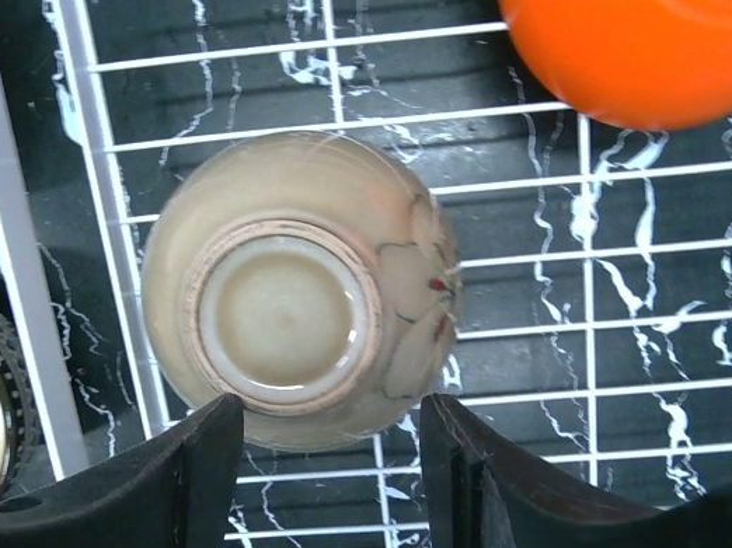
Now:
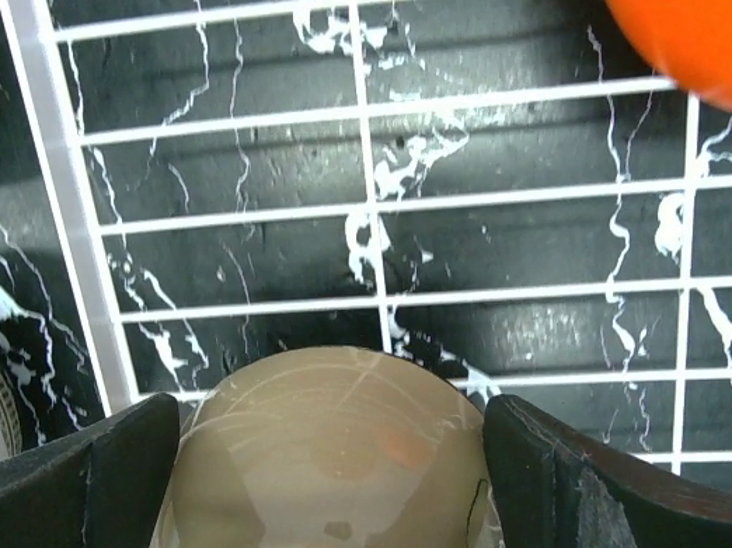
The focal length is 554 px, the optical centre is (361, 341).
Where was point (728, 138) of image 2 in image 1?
[621, 151]
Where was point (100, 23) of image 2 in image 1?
[124, 60]
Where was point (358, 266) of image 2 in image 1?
hidden
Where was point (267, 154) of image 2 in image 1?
hidden
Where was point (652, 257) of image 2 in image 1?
[570, 243]
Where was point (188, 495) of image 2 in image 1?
moved
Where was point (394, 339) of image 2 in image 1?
hidden
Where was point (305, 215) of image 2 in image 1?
hidden
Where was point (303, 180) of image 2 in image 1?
hidden
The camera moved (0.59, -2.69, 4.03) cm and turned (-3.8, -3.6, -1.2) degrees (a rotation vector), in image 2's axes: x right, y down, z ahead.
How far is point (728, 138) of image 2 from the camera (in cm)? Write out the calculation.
Same point in image 1: (621, 151)
Lens distortion: small
With the camera's turn undone = (621, 151) rotated by (3.8, 3.6, 1.2) degrees = (677, 108)
Shift in x = 677 − 728 = -51 px
Pixels from centre = 677 − 361 = 316 px
Depth = (focal length × move right − pixels from centre × move ahead) ÷ shift = (554 × 0.59 − 316 × 4.03) ÷ (-51) = (326.86 − 1273.48) ÷ (-51) = -946.62 ÷ (-51) = 18.6 cm
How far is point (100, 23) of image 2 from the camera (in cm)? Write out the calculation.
Same point in image 1: (124, 60)
Lens distortion: small
With the camera's turn undone = (124, 60) rotated by (3.8, 3.6, 1.2) degrees = (163, 15)
Shift in x = 163 − 100 = 63 px
Pixels from centre = 163 − 361 = -198 px
Depth = (focal length × move right − pixels from centre × move ahead) ÷ shift = (554 × 0.59 − (-198) × 4.03) ÷ 63 = (326.86 − (-797.94)) ÷ 63 = 1124.8 ÷ 63 = 17.9 cm
